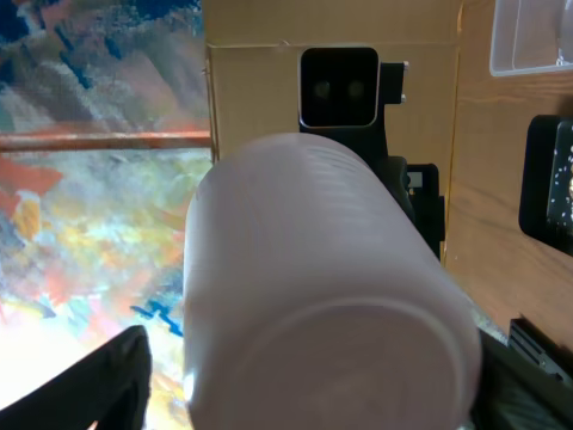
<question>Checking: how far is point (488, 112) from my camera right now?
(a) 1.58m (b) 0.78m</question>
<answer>b</answer>
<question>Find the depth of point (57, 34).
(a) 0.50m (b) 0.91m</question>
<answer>b</answer>
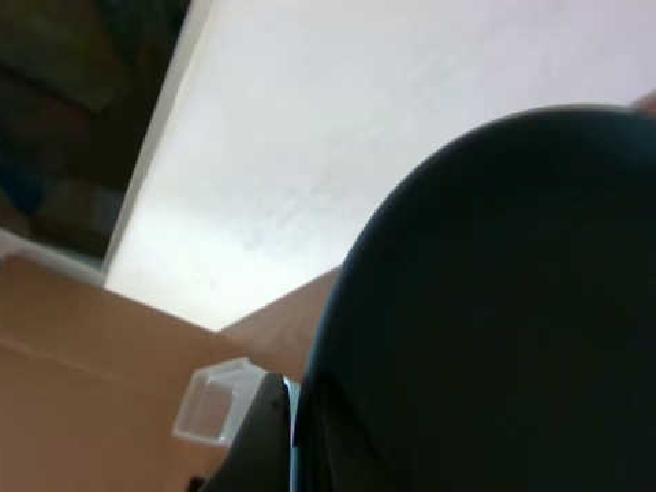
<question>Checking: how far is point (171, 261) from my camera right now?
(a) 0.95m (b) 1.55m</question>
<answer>a</answer>
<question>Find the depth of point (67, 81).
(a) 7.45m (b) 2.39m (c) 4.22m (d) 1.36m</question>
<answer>d</answer>
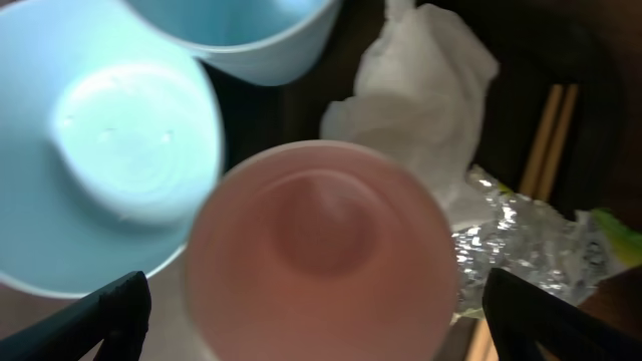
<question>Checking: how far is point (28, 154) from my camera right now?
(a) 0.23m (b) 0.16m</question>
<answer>b</answer>
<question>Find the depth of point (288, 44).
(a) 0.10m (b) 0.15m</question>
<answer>a</answer>
